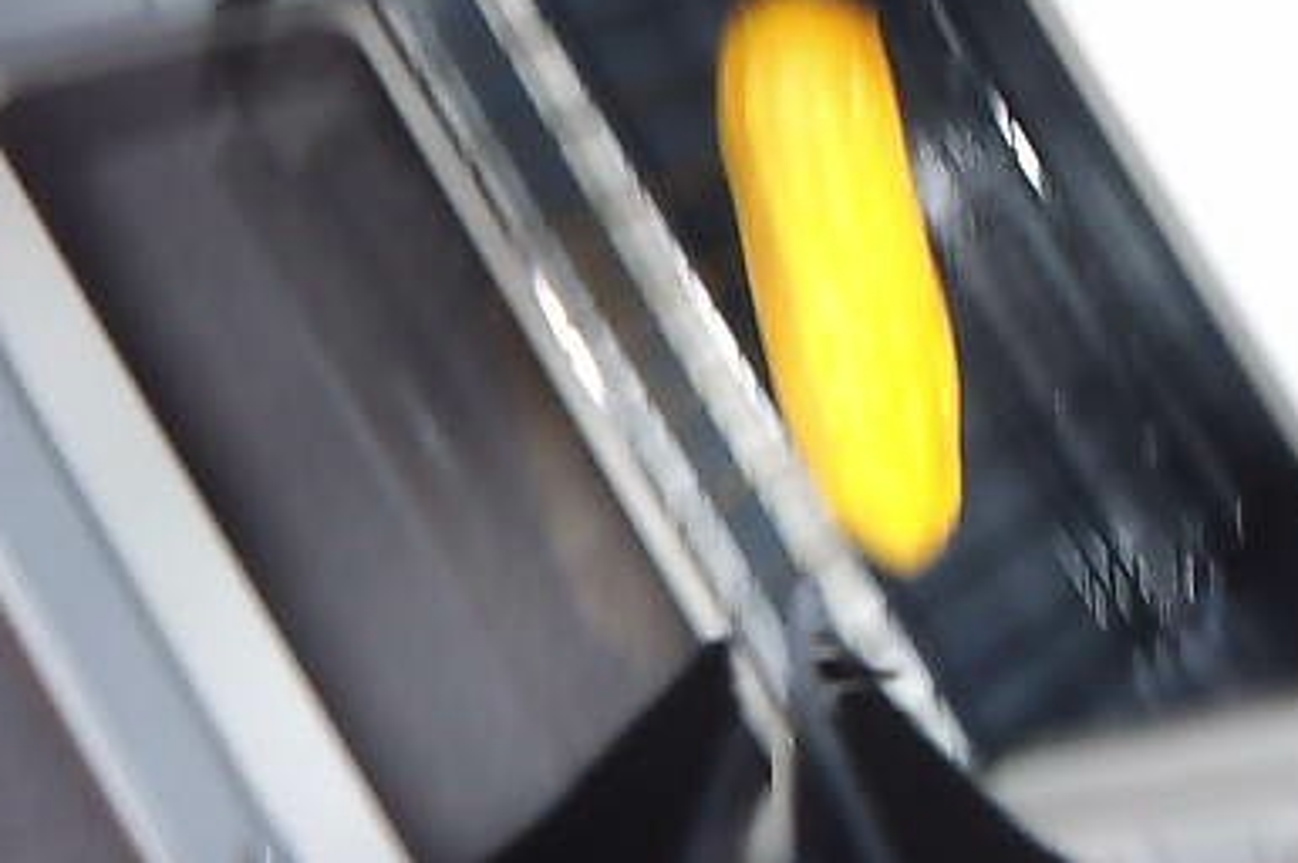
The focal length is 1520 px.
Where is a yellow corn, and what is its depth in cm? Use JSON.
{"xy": [817, 170], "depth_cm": 33.7}
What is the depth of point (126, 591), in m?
0.30
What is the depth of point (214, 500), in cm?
35.3
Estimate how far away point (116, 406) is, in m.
0.31
